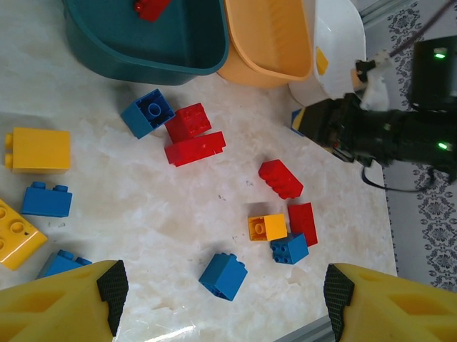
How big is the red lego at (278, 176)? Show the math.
Physical size ≈ 6.9 cm
Edge pixels: (264, 162), (297, 196)
Apparent size = √((297 - 264)² + (196 - 162)²) = 47 px
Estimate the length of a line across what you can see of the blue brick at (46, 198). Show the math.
Physical size ≈ 2.1 cm
Edge pixels: (45, 216), (48, 189)
Apparent size = √((48 - 45)² + (216 - 189)²) = 27 px
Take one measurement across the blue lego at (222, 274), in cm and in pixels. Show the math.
Physical size ≈ 4.2 cm
Edge pixels: (208, 265), (240, 285)
Apparent size = √((240 - 208)² + (285 - 265)²) = 38 px
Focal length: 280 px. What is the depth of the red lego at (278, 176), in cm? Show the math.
Distance = focal length · physical size / apparent size = 280 · 6.9 / 47 = 41.1 cm
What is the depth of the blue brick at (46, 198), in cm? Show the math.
Distance = focal length · physical size / apparent size = 280 · 2.1 / 27 = 21.8 cm
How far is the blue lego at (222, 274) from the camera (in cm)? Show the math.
Distance = focal length · physical size / apparent size = 280 · 4.2 / 38 = 30.9 cm
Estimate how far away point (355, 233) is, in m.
0.548
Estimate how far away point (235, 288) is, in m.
0.312
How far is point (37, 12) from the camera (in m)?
0.259
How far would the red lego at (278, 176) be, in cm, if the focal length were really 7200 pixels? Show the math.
Distance = focal length · physical size / apparent size = 7200 · 6.9 / 47 = 1057.0 cm
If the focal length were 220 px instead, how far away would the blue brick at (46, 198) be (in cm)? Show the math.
Distance = focal length · physical size / apparent size = 220 · 2.1 / 27 = 17.1 cm
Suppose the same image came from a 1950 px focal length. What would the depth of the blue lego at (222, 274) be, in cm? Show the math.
Distance = focal length · physical size / apparent size = 1950 · 4.2 / 38 = 215.5 cm
